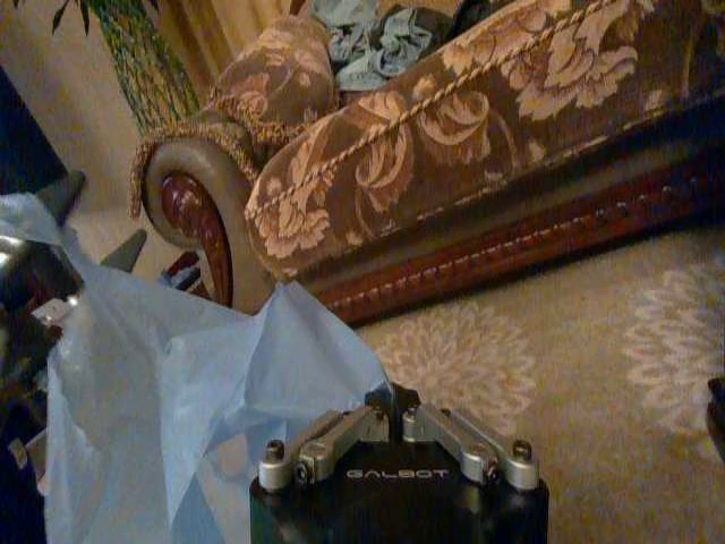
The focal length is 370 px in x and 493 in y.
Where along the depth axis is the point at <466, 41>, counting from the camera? About 0.727 m
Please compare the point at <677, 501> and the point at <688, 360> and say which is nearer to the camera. The point at <677, 501>
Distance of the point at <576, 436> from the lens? About 0.649 m
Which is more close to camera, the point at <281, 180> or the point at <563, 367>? The point at <563, 367>
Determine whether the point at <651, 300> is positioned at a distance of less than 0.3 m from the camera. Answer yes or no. No
